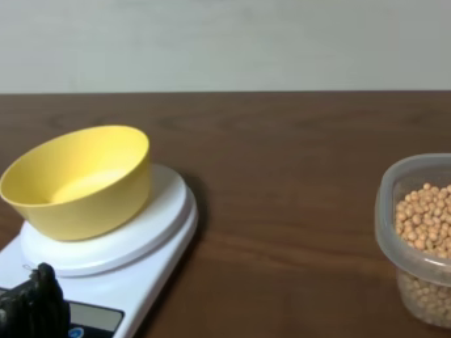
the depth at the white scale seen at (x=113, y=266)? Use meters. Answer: Roughly 0.306 m.
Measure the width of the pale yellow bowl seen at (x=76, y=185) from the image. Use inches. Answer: Roughly 3.9 in.
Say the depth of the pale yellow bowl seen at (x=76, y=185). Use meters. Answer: Roughly 0.381 m.
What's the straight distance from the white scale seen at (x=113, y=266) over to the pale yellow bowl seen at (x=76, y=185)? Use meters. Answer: Roughly 0.110 m.
